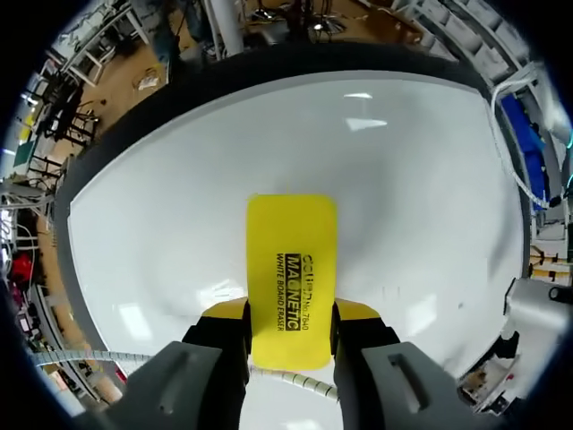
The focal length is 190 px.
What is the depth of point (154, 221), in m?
0.16
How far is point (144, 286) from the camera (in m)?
0.15
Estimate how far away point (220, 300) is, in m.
0.16
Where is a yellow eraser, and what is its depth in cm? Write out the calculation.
Pixel: (291, 228)
Edge pixels: (247, 282), (335, 282)
Size in pixels = 335 - 247 = 88 px
Real size: about 4.4 cm
Depth = focal length * real size / size in pixels = 190 * 4.4 / 88 = 9.5 cm
